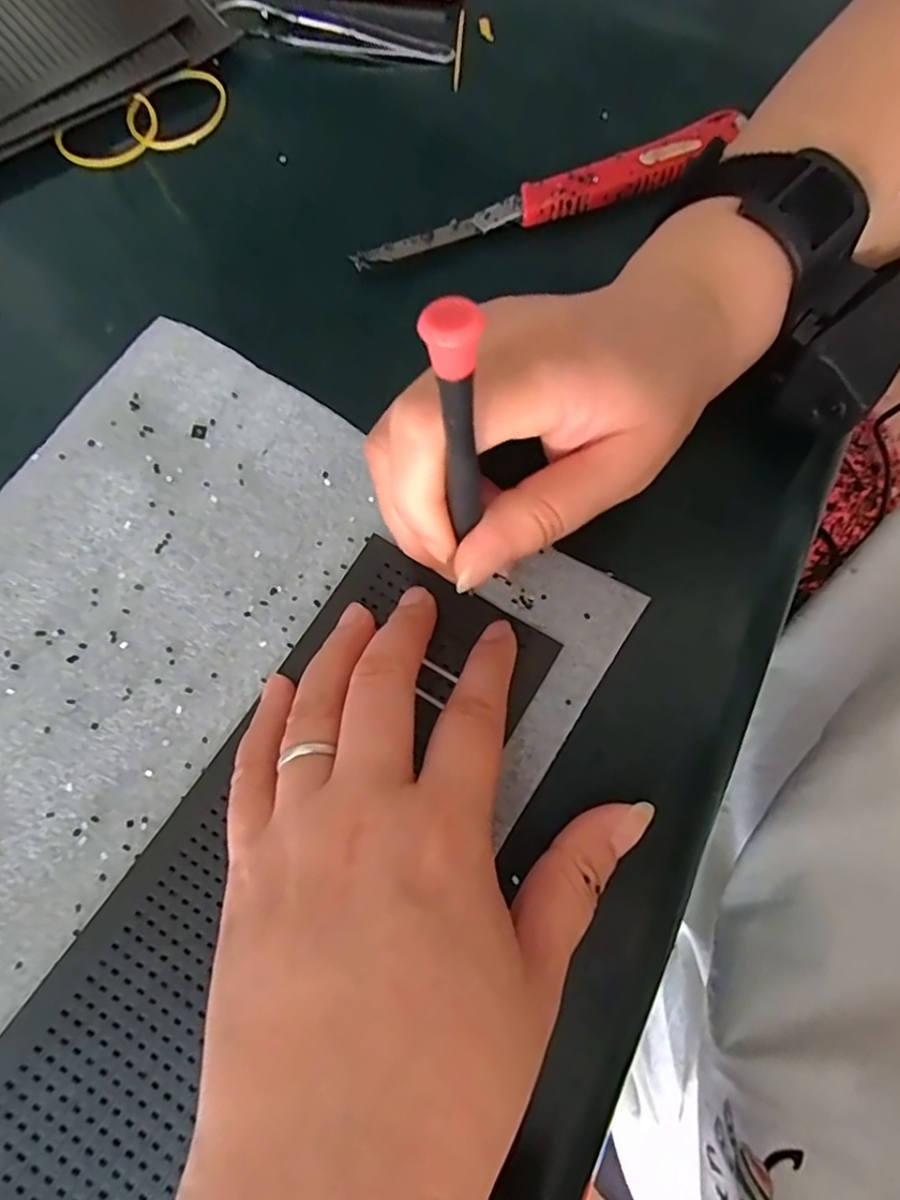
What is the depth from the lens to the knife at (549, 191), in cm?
27.5
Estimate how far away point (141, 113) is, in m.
0.302
